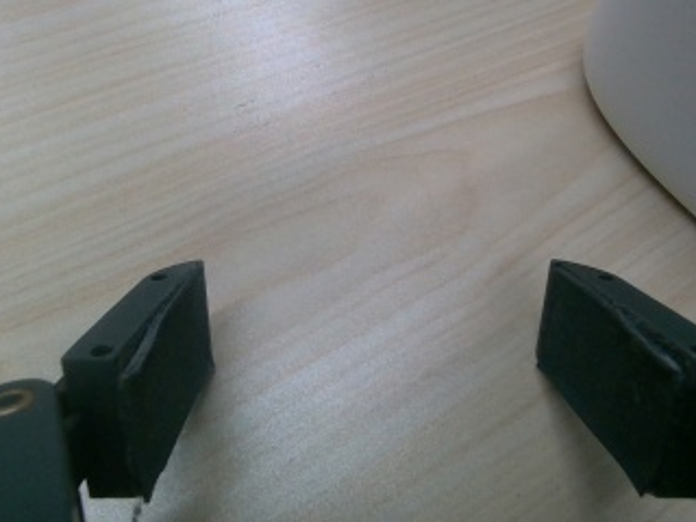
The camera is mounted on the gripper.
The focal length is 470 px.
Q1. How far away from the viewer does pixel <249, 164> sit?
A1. 0.139 meters

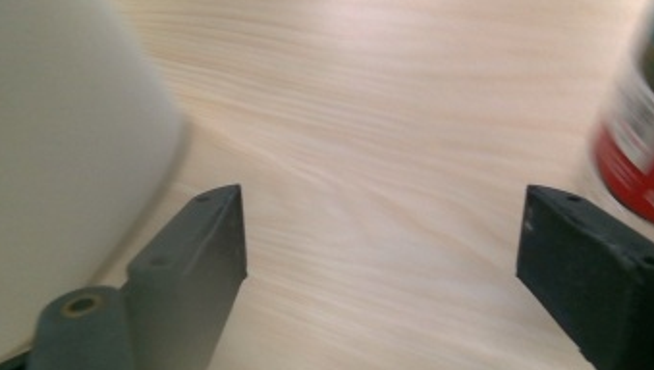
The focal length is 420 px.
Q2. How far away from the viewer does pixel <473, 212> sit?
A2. 0.184 meters

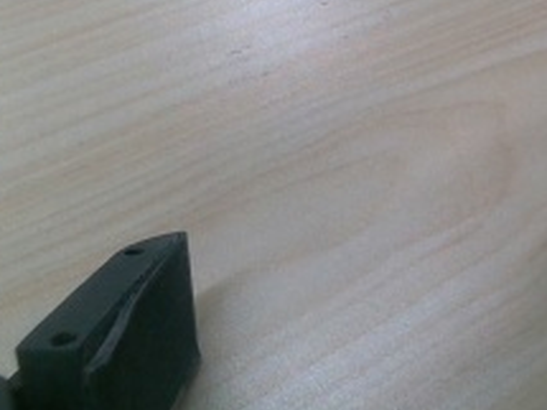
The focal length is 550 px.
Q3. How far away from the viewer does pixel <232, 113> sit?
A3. 0.144 meters

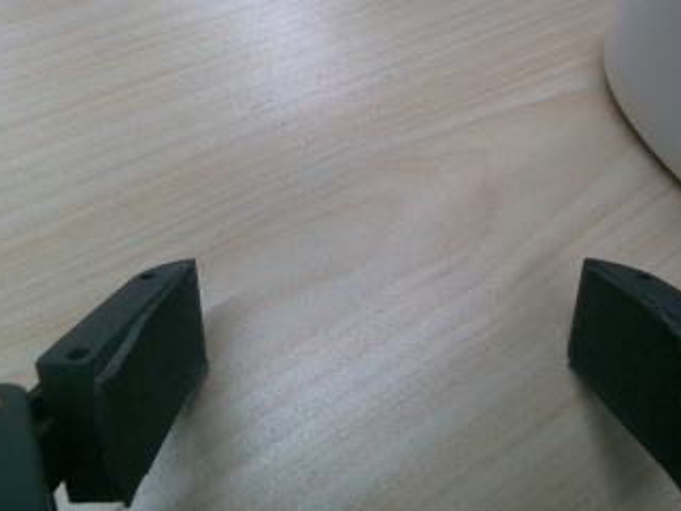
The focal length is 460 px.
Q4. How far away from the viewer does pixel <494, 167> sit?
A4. 0.136 meters

